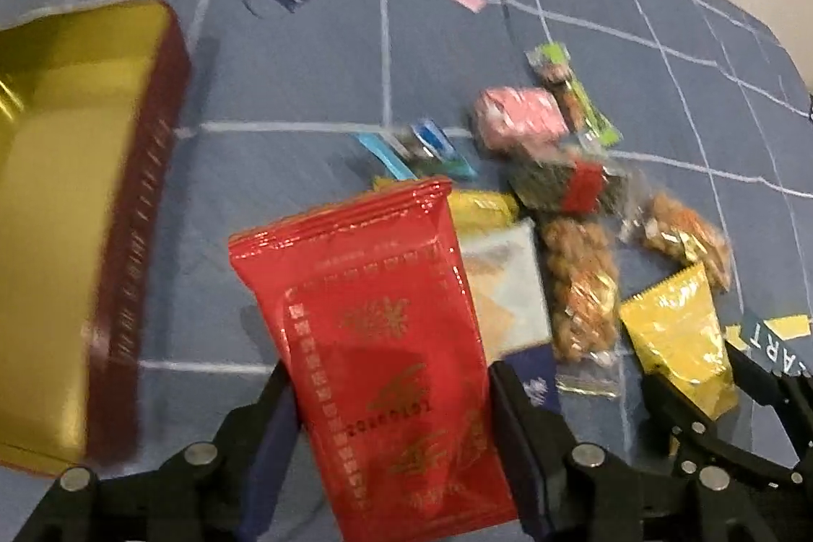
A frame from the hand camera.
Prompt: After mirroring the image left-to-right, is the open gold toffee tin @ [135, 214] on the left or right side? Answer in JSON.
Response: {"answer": "right"}

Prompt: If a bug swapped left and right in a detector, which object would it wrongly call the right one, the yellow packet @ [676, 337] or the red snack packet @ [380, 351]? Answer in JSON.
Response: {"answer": "the red snack packet"}

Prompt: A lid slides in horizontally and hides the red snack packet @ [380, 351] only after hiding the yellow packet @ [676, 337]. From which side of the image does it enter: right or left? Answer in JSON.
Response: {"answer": "right"}

